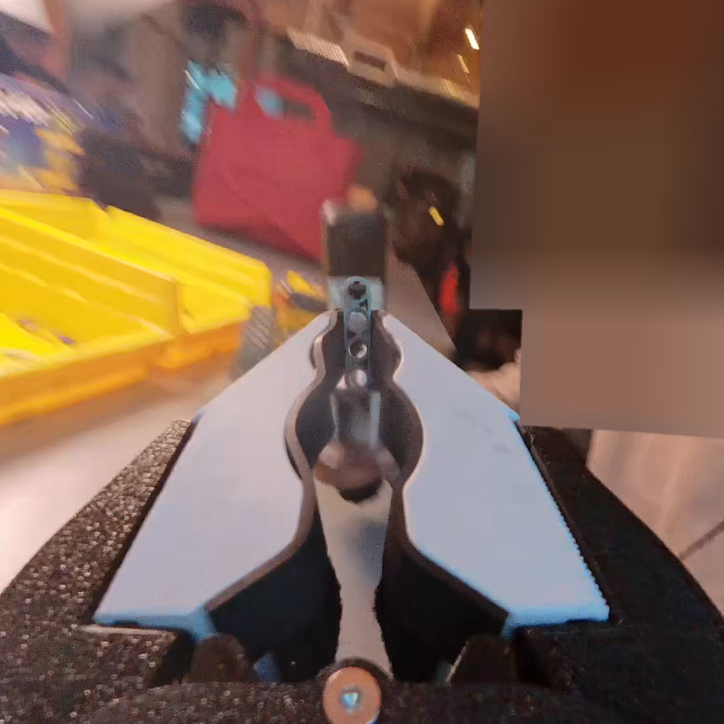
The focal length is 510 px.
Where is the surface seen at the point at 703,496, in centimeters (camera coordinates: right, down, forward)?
(18.6, 7.3, 27.7)

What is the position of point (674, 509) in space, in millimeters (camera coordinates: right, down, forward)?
(180, 85, 293)

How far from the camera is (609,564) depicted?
6.9cm

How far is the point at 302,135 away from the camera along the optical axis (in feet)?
3.537

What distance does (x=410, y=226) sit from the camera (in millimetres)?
4298

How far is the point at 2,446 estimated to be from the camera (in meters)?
0.352

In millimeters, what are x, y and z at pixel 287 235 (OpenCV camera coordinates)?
(-159, -273, 1119)

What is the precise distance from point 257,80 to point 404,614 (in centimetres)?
116.5

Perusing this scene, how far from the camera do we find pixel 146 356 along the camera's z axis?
1.561 feet

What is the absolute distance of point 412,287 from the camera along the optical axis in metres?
1.308

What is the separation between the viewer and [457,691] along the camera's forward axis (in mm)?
52

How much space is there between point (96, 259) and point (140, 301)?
62mm

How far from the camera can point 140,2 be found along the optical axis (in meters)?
0.593

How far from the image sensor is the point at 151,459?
0.284 feet
